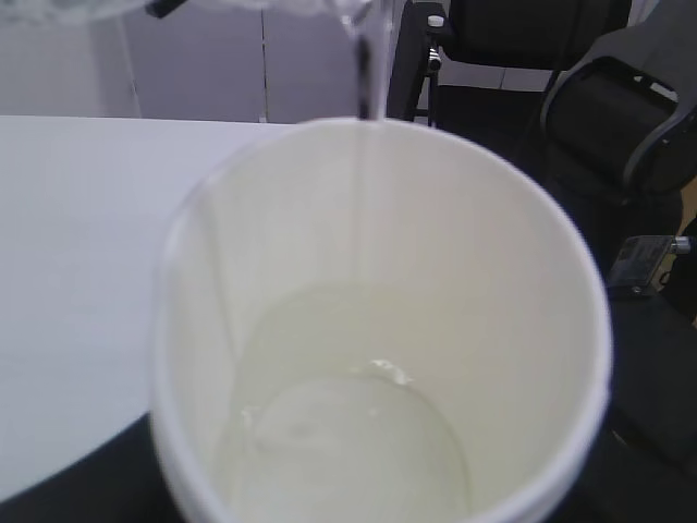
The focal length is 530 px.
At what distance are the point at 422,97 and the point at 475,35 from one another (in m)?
0.21

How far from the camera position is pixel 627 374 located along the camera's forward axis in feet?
1.29

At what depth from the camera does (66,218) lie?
19.63 inches

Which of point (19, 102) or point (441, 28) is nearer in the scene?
point (19, 102)

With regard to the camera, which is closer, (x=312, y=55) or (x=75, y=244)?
(x=75, y=244)

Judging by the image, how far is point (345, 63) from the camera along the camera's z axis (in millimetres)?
1765

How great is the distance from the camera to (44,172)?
0.56m

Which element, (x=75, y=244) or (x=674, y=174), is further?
(x=75, y=244)

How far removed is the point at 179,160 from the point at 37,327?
0.821ft

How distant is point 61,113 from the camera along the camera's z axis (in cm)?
121.8

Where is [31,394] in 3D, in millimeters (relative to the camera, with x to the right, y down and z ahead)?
(-206, 98, 351)

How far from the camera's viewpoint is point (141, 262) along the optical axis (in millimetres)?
458

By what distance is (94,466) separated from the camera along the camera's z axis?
0.07m

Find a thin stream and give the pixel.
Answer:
(365, 76)

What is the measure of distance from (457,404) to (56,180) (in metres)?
0.54

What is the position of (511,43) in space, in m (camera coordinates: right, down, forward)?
(0.452, -0.558, 1.501)

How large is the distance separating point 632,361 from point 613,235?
3.70 inches

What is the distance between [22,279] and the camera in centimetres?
43.3
